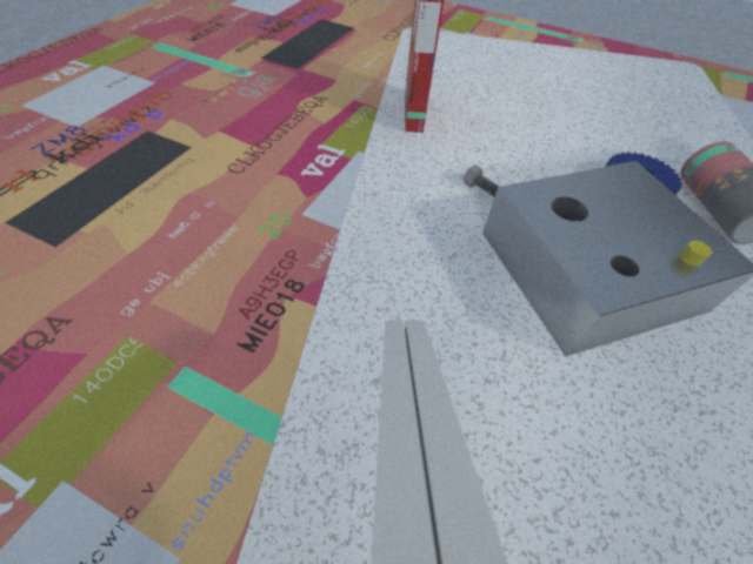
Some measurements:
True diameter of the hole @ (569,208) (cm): 1.9 centimeters
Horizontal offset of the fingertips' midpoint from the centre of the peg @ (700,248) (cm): 15.5 centimeters
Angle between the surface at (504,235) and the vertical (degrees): 0 deg
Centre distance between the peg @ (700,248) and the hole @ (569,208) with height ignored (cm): 5.9 centimeters
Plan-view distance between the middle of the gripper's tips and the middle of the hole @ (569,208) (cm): 13.2 centimeters
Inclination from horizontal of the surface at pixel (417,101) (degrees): 90 deg
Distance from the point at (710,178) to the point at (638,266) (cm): 12.8 centimeters
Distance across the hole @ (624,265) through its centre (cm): 1.3 centimeters
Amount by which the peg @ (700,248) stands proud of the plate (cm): 0.7 centimeters
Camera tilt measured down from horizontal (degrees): 52 deg
